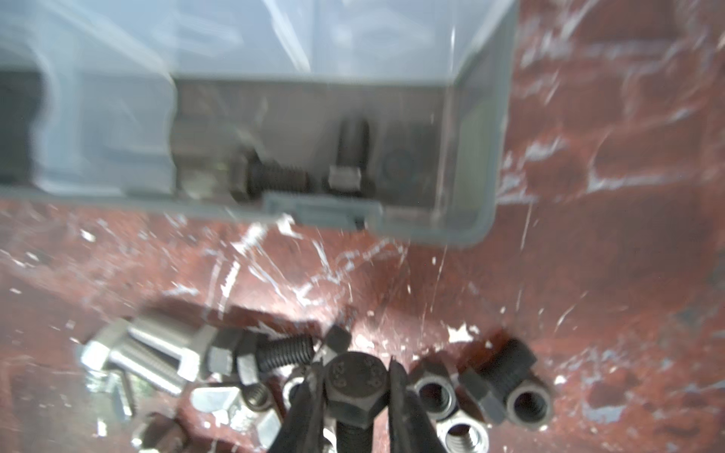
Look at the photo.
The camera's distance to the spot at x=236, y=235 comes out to 141 millimeters.
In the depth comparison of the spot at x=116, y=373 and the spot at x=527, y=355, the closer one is the spot at x=527, y=355.
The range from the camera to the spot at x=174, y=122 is 136 millimeters.
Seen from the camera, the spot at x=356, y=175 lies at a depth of 107 millimeters.
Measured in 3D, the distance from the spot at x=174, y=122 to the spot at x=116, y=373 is 131 millimeters.
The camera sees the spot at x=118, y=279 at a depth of 152 millimeters.
